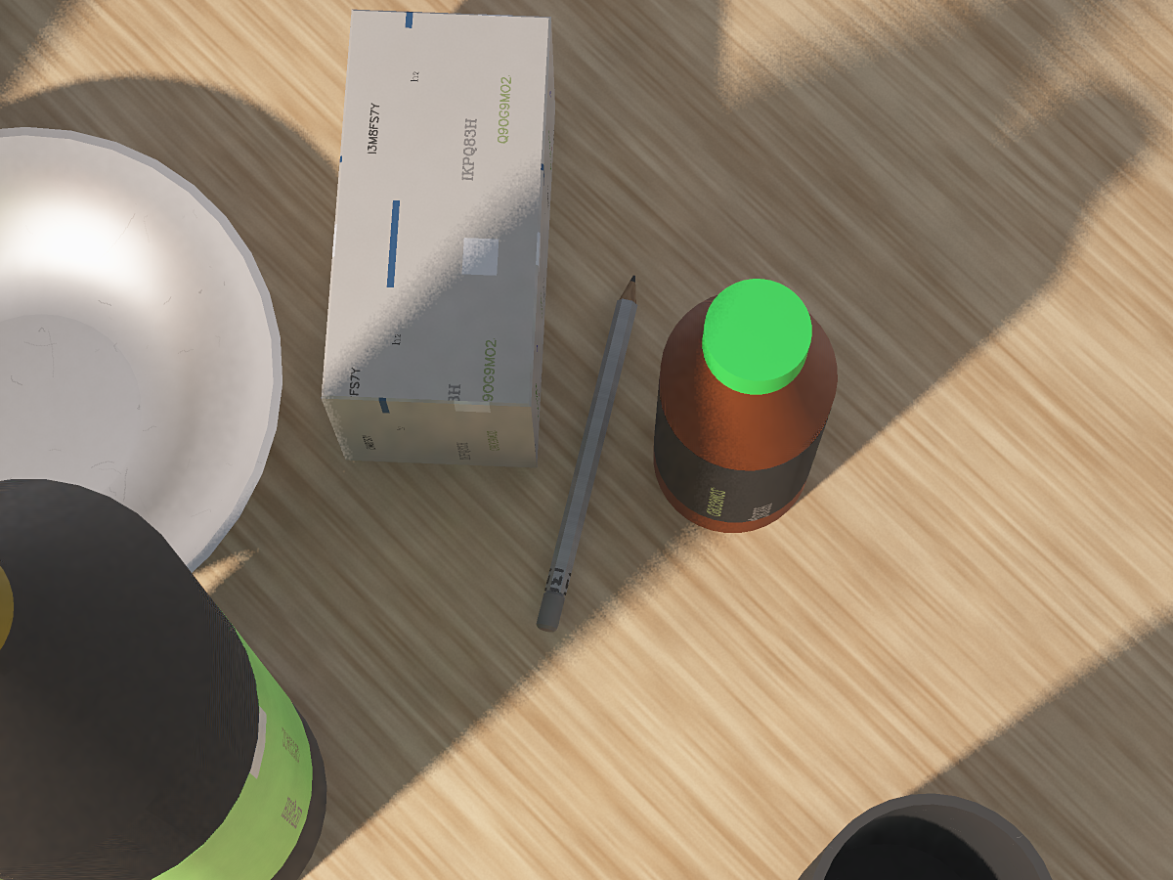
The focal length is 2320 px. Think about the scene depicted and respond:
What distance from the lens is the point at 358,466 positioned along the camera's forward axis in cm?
77.4

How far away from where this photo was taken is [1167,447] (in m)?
0.774

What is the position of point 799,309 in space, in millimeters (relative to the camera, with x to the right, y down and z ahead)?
(59, -36, 647)

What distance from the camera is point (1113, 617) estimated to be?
0.759 metres

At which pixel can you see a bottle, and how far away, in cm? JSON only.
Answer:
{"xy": [742, 406], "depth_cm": 66.2}

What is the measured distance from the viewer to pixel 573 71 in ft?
2.666

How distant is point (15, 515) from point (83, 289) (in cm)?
29.8

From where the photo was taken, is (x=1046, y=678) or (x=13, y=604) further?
(x=1046, y=678)

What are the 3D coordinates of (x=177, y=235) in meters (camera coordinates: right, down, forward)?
(-0.136, -0.068, 0.772)

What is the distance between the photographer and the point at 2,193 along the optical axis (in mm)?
777

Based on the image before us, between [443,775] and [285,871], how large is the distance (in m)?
0.063

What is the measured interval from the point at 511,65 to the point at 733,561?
17.7cm

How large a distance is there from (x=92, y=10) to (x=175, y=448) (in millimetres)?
167

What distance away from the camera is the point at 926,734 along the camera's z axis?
0.749 meters

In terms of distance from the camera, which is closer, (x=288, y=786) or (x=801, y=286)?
(x=288, y=786)

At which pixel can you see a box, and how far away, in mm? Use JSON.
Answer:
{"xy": [441, 239], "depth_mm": 718}

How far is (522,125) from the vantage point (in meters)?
0.729

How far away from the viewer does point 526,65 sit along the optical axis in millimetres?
734
